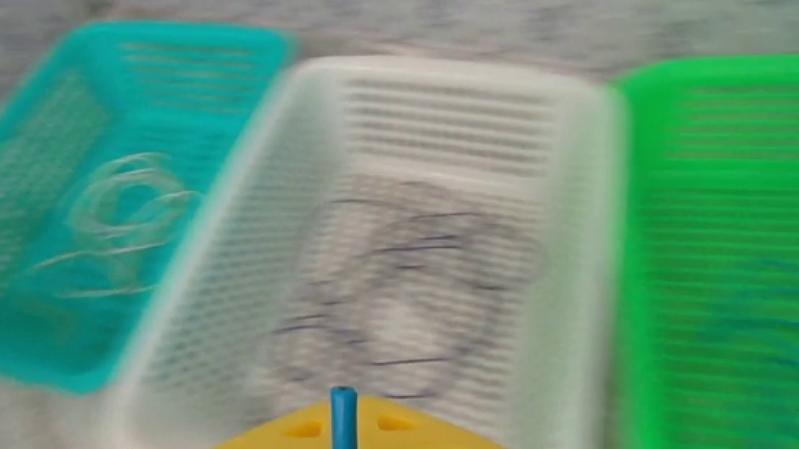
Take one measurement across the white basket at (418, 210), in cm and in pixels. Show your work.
Physical size: about 27.7 cm
Opposite edges: (175, 262), (611, 279)
Apparent size = sqrt((611 - 175)^2 + (279 - 262)^2) = 436 px
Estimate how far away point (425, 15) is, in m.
0.618
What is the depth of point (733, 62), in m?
0.404
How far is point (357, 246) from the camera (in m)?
0.484
